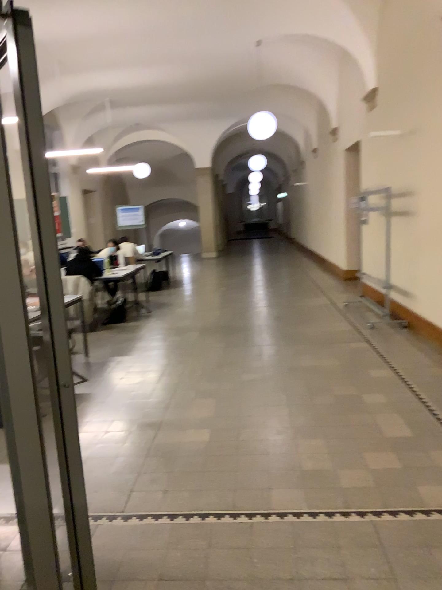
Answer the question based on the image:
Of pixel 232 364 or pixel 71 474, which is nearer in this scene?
pixel 71 474

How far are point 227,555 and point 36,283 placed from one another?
1.64 metres

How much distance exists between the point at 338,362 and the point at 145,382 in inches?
75.1

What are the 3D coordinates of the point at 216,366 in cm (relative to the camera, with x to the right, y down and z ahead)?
(-4, 79, 493)

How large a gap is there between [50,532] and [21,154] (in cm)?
104

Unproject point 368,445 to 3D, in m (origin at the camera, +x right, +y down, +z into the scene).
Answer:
(0.97, 1.03, 3.20)

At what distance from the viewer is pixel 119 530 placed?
2.45 m

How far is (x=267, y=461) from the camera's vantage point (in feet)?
10.0

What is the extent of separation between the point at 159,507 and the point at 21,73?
7.19 feet

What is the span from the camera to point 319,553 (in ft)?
7.24

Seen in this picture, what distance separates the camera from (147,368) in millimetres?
4980

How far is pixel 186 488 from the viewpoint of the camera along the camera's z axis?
110 inches

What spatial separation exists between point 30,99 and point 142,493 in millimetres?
2188

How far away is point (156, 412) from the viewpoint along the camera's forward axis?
392cm

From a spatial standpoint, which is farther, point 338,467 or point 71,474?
point 338,467

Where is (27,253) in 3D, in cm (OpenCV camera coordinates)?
(-52, -9, 132)

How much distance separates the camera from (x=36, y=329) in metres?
1.30

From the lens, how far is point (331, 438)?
333cm

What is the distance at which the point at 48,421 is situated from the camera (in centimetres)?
132

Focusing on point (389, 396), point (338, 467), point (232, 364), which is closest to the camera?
point (338, 467)

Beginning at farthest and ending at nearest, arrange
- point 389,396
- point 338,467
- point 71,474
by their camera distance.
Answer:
point 389,396 → point 338,467 → point 71,474

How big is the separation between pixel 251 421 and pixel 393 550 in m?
1.56

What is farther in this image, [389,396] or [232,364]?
[232,364]
